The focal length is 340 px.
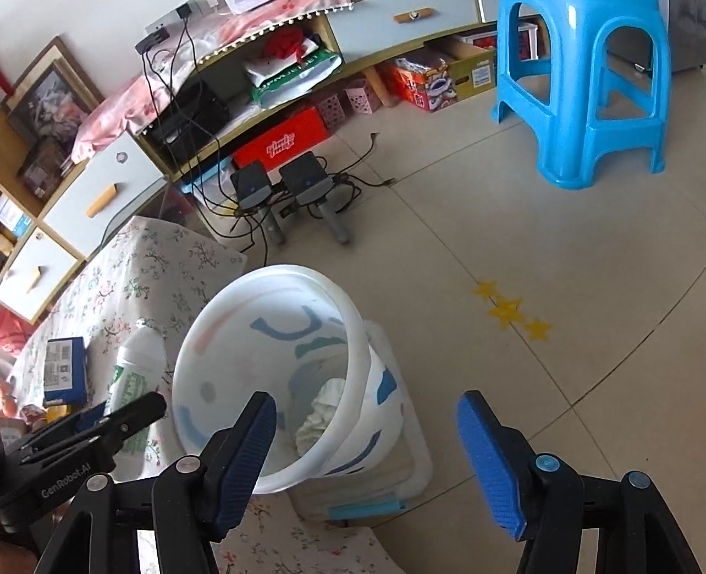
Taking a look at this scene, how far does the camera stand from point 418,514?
0.398 meters

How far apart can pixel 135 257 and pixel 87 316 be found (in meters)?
0.118

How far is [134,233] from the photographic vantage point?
17.17 inches

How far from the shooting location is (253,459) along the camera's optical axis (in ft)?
0.284

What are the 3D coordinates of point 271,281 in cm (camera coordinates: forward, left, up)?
(30.3, 7.4, 0.5)

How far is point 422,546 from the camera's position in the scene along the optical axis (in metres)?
0.369

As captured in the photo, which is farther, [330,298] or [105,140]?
[105,140]

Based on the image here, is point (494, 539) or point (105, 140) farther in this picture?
point (105, 140)

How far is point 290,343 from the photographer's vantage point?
1.270 ft

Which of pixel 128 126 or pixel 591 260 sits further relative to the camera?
pixel 128 126

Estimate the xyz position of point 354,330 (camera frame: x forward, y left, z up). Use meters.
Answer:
(0.231, -0.001, -0.030)

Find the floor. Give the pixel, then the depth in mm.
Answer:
[558, 231], 562 mm

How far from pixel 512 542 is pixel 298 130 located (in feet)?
3.517

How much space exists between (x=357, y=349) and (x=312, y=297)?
10.1 centimetres

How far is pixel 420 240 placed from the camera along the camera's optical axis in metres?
0.653

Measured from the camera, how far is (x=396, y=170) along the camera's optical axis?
0.789m

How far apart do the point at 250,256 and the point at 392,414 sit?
0.589m

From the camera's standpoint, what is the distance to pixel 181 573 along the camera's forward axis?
38 millimetres
